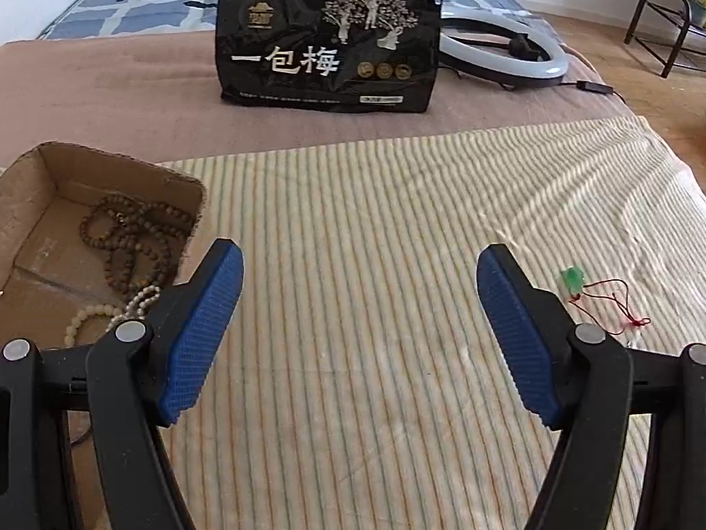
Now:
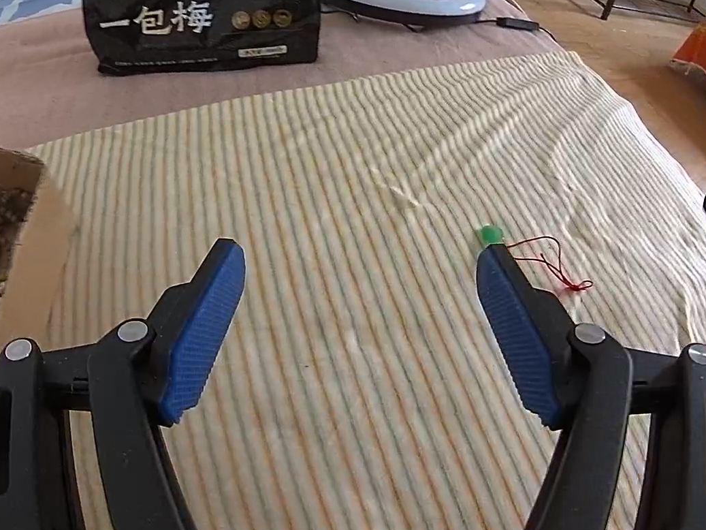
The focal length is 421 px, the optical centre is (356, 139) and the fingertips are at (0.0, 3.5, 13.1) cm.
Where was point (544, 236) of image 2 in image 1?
[614, 278]
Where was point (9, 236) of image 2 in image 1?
[151, 246]
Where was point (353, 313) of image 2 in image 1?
[467, 333]
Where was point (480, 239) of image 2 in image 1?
[565, 278]
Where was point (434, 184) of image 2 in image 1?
[529, 230]
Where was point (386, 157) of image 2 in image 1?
[491, 204]
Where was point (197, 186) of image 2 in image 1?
[331, 217]
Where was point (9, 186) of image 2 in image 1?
[149, 199]
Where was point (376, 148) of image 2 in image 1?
[483, 196]
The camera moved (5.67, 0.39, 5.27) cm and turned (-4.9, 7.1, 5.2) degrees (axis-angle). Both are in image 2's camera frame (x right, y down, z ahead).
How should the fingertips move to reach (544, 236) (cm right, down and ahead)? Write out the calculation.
In image 1: (614, 278)
Lens distortion: too large to triangulate
Estimated depth ≈ 28.3 cm
Right of the camera ≈ 13.9 cm
Down from the camera ≈ 7.1 cm
From the fingertips = (right, down, depth) - fingertips = (13.9, 7.1, 28.3) - (0.0, 3.5, 13.1) = (13.9, 3.6, 15.2) cm
Between the fingers? no
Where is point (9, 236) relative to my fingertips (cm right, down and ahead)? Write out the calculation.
In image 1: (151, 246)
Lens distortion: too large to triangulate
Estimated depth ≈ 20.9 cm
Right of the camera ≈ -23.8 cm
Down from the camera ≈ 6.7 cm
From the fingertips = (right, down, depth) - fingertips = (-23.8, 6.7, 20.9) - (0.0, 3.5, 13.1) = (-23.8, 3.2, 7.8) cm
Between the fingers? no
